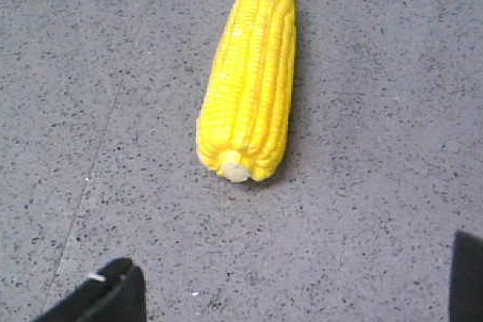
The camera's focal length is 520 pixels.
Q1. Does the corn lie left or right of the jaws?
A1. Left.

Q2. How much more must the gripper move forward for its fingers to be level with the corn in m?
A2. Approximately 0.174 m.

